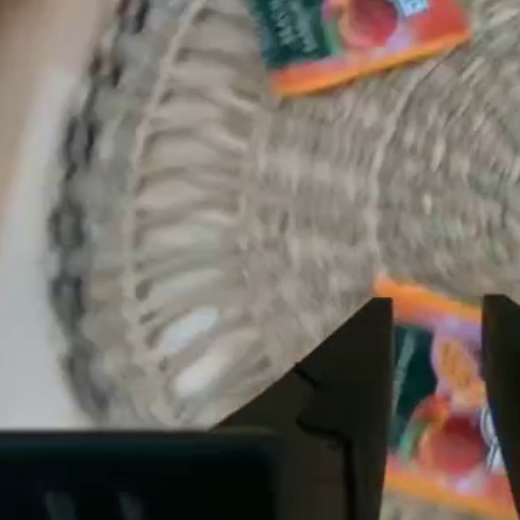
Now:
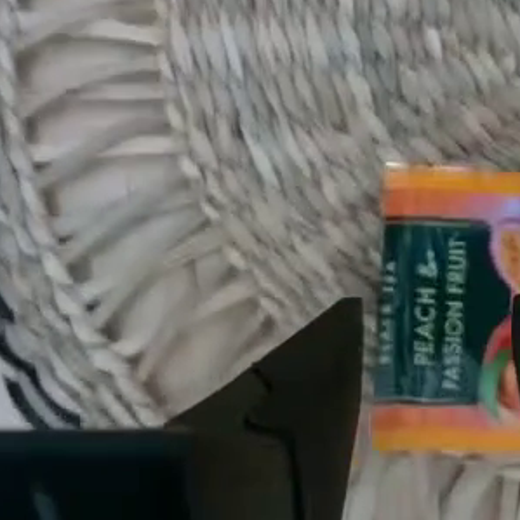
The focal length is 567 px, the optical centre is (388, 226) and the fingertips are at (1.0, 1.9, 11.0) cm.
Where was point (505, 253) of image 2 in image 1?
[440, 356]
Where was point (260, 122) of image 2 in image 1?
[299, 225]
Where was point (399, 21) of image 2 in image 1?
[408, 184]
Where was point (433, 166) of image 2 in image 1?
[407, 283]
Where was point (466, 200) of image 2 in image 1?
[424, 313]
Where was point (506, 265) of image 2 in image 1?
[439, 364]
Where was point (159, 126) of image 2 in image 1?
[230, 207]
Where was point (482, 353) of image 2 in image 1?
[408, 419]
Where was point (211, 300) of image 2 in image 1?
[228, 334]
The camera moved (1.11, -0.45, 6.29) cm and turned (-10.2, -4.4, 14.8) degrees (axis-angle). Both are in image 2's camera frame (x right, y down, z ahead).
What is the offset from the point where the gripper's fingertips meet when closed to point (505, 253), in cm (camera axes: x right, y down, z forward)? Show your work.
In image 1: (440, 356)
Lens distortion: small, but there's too little parallax to triangulate reliably
Estimated depth ~ 12.9 cm
Right of the camera = (x - centre x) * depth / focal length = (505 - 388) * 12.9 / 567 = 2.7 cm
Down from the camera = (y - centre y) * depth / focal length = (253 - 226) * 12.9 / 567 = 0.6 cm
From the fingertips = (right, down, depth) - fingertips = (2.7, 0.6, 12.9) - (1.0, 1.9, 11.0) = (1.7, -1.3, 1.9) cm
If I closed now, would that point be between the fingertips? no
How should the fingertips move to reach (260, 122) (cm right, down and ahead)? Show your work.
In image 1: (299, 225)
Lens distortion: small
With the camera's turn undone = (299, 225) rotated by (10.2, 4.4, -14.8) degrees = (332, 142)
Parallax in x = 332 - 260 = 72 px
Pixels from centre = 332 - 388 = -56 px
Depth = (focal length * move right - pixels from centre * move ahead) / parallax = (567 * 1.11 - (-56) * 6.29) / 72 = (629.37 - (-352.24)) / 72 = 981.61 / 72 = 13.6 cm
Right of the camera = (x - centre x) * depth / focal length = (260 - 388) * 13.6 / 567 = -3.1 cm
Down from the camera = (y - centre y) * depth / focal length = (122 - 226) * 13.6 / 567 = -2.5 cm
From the fingertips = (right, down, depth) - fingertips = (-3.1, -2.5, 13.6) - (1.0, 1.9, 11.0) = (-4.1, -4.4, 2.6) cm
If I closed now, would that point be between the fingertips? no
